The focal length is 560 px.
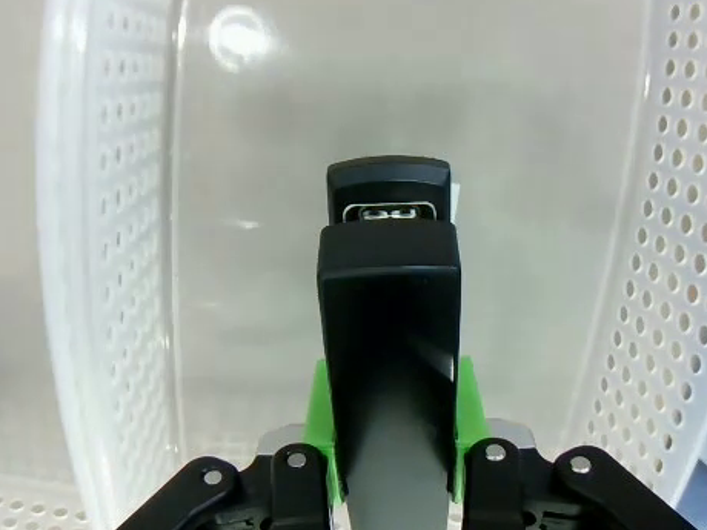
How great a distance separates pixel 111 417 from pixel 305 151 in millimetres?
111

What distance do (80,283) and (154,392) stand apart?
7.9 centimetres

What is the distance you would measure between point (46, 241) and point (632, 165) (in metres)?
0.209

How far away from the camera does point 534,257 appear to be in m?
0.219

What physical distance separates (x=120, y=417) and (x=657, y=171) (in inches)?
8.26

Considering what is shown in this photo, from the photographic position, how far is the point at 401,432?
0.381ft

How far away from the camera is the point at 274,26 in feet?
0.591

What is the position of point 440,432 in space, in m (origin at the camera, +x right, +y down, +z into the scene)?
(0.018, 0.036, 0.116)

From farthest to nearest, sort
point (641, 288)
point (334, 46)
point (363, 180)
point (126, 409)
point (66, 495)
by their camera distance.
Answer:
1. point (66, 495)
2. point (641, 288)
3. point (334, 46)
4. point (126, 409)
5. point (363, 180)

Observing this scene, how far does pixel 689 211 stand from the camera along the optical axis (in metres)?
0.180

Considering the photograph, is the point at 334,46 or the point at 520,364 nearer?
the point at 334,46

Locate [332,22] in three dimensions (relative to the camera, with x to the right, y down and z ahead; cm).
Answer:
(-0.8, -8.4, 18.2)

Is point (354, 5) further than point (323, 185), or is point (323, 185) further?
point (323, 185)

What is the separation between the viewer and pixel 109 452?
148 mm

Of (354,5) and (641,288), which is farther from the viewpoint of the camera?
(641,288)

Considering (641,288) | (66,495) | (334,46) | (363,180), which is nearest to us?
(363,180)

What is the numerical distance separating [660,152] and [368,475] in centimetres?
16.4

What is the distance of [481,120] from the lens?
0.653 feet

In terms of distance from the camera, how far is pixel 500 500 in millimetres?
90

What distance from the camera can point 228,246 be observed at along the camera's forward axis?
203 mm

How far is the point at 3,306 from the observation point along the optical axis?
19.8cm

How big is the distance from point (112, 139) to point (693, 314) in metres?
0.200

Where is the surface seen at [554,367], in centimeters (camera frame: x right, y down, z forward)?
(8.9, 4.7, 23.7)
